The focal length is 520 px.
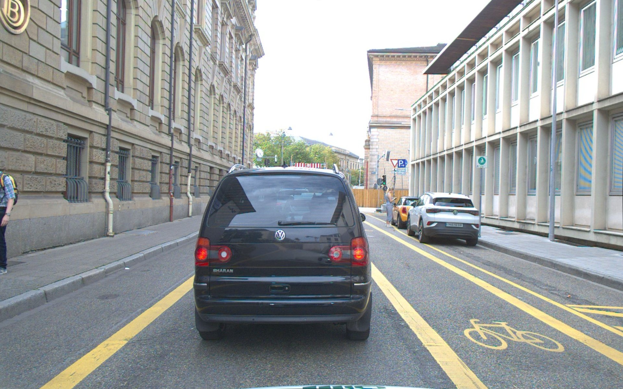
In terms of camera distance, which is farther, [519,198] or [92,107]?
[519,198]

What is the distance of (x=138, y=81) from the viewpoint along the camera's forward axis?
703 inches

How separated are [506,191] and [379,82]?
43.3 metres

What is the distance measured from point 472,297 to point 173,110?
19436 mm

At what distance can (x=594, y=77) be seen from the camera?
16172 millimetres

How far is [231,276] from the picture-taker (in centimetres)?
470

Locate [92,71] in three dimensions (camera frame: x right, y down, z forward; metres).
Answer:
(-6.07, -3.11, 14.22)

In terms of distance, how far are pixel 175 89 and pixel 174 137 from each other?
256cm

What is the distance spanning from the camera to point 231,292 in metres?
4.73

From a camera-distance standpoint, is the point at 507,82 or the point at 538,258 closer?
the point at 538,258

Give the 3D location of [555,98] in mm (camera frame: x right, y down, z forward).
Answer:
(8116, -3021, 17809)

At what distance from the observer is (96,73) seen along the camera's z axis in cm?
1422

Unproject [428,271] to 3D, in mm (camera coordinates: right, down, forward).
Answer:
(2225, 1528, 10454)

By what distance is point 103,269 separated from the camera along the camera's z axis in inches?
379

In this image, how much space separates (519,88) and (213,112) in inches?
743

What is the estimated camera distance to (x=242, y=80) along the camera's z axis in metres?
46.2

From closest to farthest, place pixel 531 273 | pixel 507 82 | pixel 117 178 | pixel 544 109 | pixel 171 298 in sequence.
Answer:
pixel 171 298
pixel 531 273
pixel 117 178
pixel 544 109
pixel 507 82

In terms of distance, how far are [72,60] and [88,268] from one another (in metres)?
6.36

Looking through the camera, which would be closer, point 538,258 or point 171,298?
point 171,298

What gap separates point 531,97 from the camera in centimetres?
2131

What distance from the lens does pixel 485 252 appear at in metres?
14.7

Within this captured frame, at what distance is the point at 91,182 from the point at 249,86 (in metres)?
36.8

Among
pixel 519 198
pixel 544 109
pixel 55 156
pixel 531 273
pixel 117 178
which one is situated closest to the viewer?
pixel 531 273
